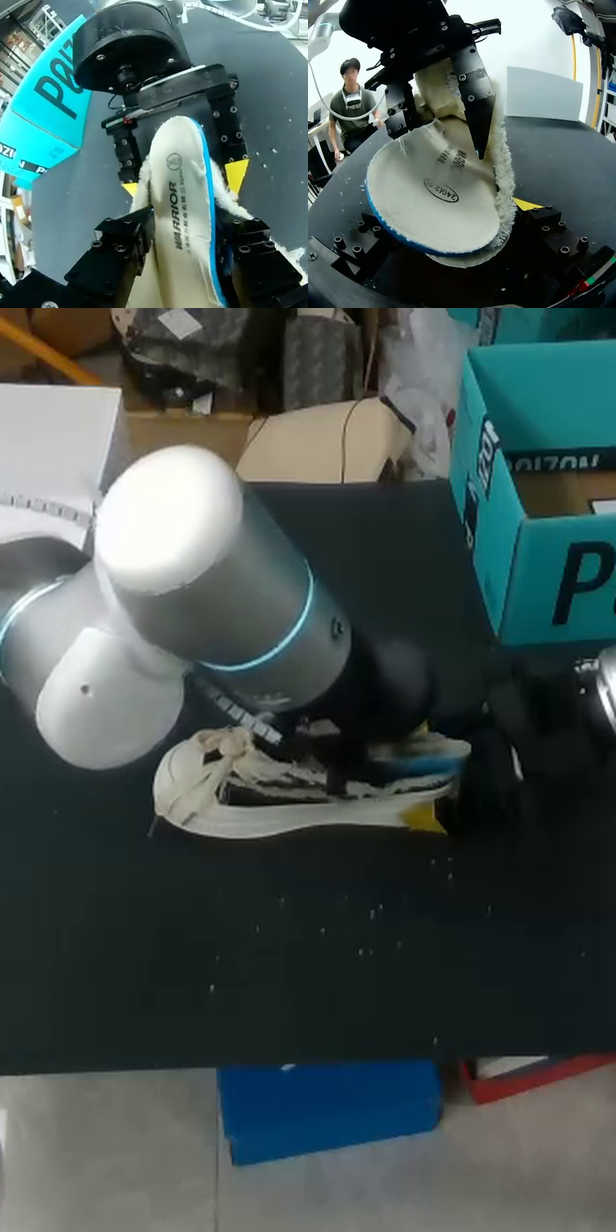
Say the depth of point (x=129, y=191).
6.1 in, roughly.

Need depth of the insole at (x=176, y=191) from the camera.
Roughly 4.4 in.

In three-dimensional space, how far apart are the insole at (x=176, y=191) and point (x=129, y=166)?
Around 2.3 in, point to point.

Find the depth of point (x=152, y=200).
Around 4.9 in.

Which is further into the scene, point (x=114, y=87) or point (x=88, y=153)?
Point (x=88, y=153), by depth.

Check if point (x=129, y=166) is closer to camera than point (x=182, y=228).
No.

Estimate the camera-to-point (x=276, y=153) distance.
Estimated at 4.9 in.

